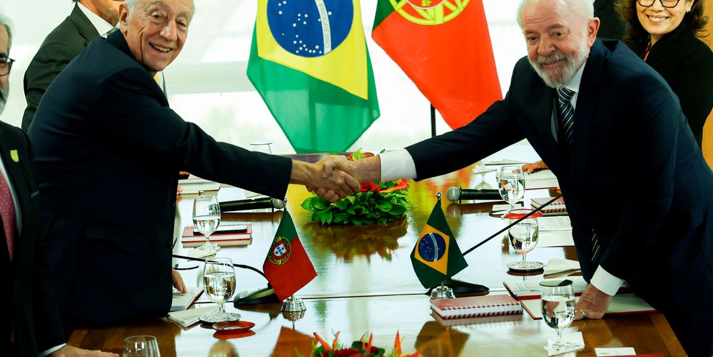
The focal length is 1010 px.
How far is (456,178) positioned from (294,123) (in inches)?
69.3

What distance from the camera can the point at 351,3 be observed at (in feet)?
20.4

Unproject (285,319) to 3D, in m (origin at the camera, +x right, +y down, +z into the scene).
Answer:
(-0.18, 0.37, 2.63)

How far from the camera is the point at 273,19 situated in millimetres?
6104

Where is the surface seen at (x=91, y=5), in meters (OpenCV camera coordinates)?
(-1.28, -0.84, 4.95)

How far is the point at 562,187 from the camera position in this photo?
3008 millimetres

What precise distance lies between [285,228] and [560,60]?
938mm

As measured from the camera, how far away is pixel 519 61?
331 cm

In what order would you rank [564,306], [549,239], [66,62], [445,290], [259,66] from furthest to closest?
[259,66], [66,62], [549,239], [445,290], [564,306]

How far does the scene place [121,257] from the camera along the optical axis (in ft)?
8.98

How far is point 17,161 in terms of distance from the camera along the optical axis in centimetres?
264

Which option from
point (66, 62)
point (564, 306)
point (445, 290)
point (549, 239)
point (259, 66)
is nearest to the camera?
point (564, 306)

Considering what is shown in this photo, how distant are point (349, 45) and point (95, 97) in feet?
11.3

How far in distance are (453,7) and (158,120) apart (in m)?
3.56

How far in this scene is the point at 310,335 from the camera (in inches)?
97.5

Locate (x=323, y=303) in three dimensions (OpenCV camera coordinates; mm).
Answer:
(-89, 339, 2748)

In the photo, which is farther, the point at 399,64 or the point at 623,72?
the point at 399,64

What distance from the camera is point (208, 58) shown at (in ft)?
25.5

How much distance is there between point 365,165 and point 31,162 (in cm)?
134

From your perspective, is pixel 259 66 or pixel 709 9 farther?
pixel 259 66

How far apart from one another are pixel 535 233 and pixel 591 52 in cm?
56

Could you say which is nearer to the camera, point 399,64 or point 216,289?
point 216,289

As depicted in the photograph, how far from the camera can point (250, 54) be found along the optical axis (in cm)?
605
